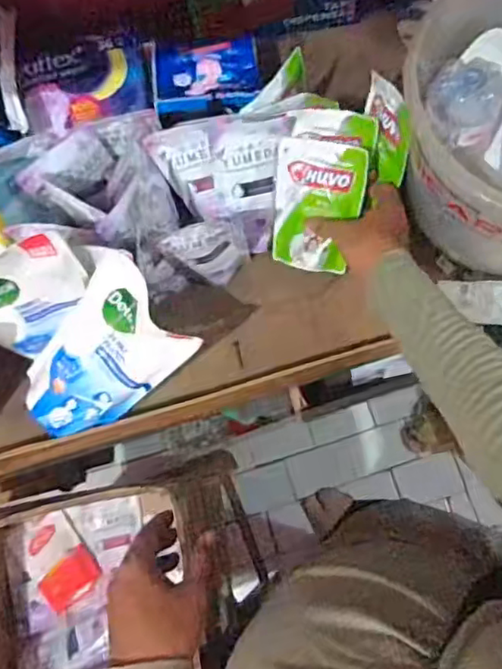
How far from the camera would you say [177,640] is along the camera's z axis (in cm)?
44.4

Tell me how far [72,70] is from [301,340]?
39.6 centimetres

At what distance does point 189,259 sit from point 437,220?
273mm

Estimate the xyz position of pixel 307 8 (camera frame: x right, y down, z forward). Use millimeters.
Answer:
(70, -399, 715)

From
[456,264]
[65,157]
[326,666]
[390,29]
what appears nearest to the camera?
[326,666]

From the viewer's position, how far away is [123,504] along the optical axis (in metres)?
0.97

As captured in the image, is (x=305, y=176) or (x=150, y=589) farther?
(x=305, y=176)

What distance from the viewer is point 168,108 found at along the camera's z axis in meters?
0.66

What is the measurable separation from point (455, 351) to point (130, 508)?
0.65 meters

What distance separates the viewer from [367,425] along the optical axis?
1395 millimetres

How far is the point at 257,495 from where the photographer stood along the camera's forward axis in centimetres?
138.0

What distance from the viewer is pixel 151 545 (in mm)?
520

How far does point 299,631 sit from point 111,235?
0.38m

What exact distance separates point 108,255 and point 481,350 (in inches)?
13.66

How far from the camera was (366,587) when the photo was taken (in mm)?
417

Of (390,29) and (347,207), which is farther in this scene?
(390,29)

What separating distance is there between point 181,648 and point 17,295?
1.121 ft

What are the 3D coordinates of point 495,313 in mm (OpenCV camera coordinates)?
(248, -23, 593)

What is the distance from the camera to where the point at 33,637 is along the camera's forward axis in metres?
0.94

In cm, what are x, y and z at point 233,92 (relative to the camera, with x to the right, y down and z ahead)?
(-1.8, -26.9, 65.9)

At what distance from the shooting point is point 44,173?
594 millimetres

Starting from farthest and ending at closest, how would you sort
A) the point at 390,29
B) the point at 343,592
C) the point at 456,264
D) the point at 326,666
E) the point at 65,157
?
the point at 390,29, the point at 456,264, the point at 65,157, the point at 343,592, the point at 326,666
